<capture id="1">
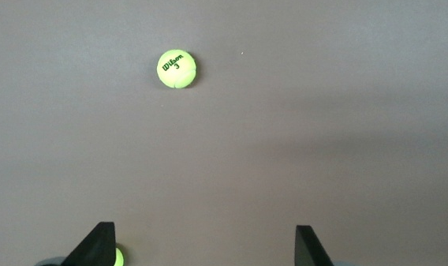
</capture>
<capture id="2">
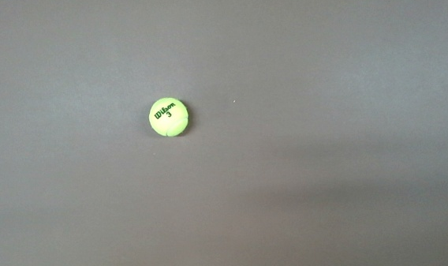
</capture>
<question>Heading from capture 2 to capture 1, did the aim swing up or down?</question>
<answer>down</answer>
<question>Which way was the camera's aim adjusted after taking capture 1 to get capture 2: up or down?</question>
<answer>up</answer>
